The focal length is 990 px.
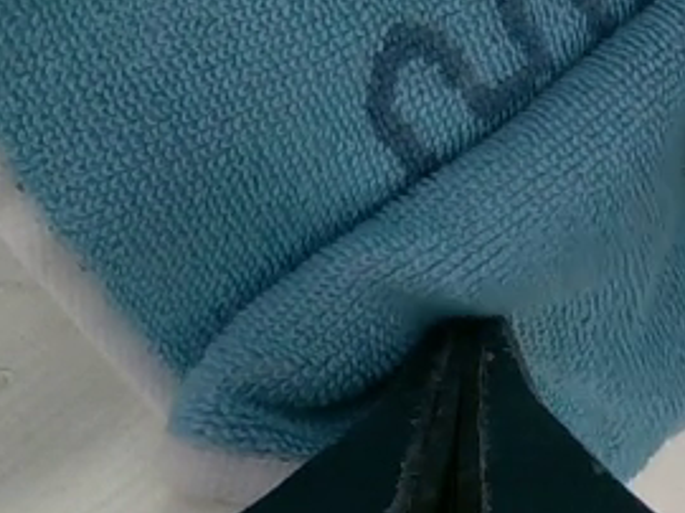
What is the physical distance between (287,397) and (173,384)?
2.0 centimetres

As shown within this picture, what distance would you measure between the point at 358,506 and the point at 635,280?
83 millimetres

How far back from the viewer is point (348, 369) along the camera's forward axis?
0.437 feet

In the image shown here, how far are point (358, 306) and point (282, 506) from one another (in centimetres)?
4.9

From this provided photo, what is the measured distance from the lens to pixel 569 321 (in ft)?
0.48

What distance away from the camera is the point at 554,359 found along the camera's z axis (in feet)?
0.49

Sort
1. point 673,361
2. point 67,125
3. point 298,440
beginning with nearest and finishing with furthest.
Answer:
point 67,125 < point 298,440 < point 673,361

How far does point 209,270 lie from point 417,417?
0.04 m

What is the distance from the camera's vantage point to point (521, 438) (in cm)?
9.5

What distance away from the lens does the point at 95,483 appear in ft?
0.52

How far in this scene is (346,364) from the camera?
0.13 meters

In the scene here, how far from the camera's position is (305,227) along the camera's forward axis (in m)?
0.13

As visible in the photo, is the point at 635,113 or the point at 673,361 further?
the point at 673,361

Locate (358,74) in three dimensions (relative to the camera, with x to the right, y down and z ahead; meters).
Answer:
(0.002, -0.023, 0.124)

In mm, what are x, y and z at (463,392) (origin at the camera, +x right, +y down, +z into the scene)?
(13, 15, 110)

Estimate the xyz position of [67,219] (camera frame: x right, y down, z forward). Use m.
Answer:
(-0.032, -0.005, 0.126)

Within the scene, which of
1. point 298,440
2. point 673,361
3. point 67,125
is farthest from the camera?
point 673,361

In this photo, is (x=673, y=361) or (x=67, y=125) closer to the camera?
(x=67, y=125)

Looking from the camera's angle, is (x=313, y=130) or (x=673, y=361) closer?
(x=313, y=130)

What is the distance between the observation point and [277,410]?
0.451 feet

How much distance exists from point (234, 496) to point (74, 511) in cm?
2.3

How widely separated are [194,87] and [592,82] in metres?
0.05

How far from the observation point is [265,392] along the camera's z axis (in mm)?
134
